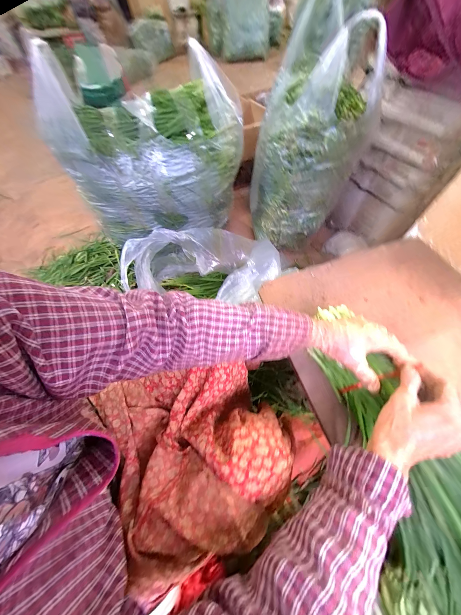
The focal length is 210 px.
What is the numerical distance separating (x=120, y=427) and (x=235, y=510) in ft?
0.70

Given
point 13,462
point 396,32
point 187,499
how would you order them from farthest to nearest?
point 396,32, point 187,499, point 13,462

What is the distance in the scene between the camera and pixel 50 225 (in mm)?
1291

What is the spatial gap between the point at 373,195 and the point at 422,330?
71.9 cm

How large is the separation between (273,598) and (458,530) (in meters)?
0.25

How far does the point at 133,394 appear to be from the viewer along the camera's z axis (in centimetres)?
35.6

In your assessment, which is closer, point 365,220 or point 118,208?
point 118,208

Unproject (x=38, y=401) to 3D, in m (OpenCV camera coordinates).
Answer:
(-0.193, 0.094, 0.211)

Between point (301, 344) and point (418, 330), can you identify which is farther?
point (418, 330)

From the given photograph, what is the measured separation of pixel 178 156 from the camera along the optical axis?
652 mm

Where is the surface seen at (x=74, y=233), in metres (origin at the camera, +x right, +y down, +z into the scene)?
(-0.928, -0.441, 1.245)

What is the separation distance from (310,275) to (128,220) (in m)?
0.71

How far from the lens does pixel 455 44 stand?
0.49 meters

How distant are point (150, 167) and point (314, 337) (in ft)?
2.26

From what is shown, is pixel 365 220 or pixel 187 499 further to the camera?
pixel 365 220

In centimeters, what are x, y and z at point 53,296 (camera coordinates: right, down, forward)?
(-16.5, -1.0, 19.6)

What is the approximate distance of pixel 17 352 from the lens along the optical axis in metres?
0.16

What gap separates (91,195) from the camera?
71.7 cm

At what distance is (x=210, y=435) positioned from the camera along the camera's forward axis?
0.30m

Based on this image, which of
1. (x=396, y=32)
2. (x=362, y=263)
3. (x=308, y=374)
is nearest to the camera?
(x=308, y=374)

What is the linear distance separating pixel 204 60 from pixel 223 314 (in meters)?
0.65

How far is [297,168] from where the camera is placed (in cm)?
69.4

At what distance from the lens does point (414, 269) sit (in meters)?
0.48
